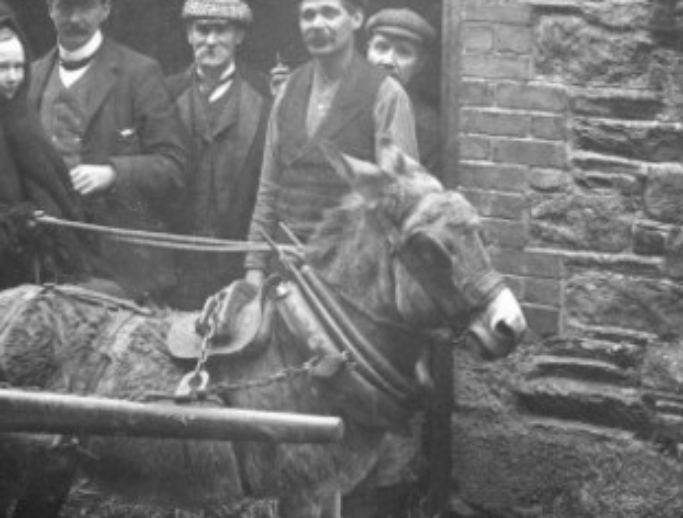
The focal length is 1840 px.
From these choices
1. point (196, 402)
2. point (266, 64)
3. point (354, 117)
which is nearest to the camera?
point (196, 402)

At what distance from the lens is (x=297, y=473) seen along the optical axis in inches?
231

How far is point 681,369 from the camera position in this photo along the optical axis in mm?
7540

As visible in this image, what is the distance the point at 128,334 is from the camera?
6.01 metres

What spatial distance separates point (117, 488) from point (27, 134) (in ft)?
4.57

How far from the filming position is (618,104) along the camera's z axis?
24.8 ft

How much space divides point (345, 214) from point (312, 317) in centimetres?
35

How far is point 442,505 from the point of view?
26.3ft

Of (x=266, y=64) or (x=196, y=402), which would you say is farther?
(x=266, y=64)

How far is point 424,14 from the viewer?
422 inches

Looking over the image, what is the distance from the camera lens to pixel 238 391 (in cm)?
587

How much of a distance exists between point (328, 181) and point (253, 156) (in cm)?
80

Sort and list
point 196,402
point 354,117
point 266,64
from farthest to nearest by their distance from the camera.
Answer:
point 266,64 → point 354,117 → point 196,402

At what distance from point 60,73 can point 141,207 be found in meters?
0.77

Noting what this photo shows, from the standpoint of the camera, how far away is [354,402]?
230 inches

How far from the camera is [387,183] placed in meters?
5.78

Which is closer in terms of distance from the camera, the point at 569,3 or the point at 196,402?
the point at 196,402

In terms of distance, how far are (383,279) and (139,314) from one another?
88 centimetres

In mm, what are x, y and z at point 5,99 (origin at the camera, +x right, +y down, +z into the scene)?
(-1220, -577, 6628)

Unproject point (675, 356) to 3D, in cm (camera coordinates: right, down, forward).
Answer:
(135, 39, 756)

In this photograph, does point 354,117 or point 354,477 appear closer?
point 354,477

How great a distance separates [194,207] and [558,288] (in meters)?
1.74

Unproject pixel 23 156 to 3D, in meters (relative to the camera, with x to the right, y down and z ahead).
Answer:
(-1.16, -0.37, 6.66)
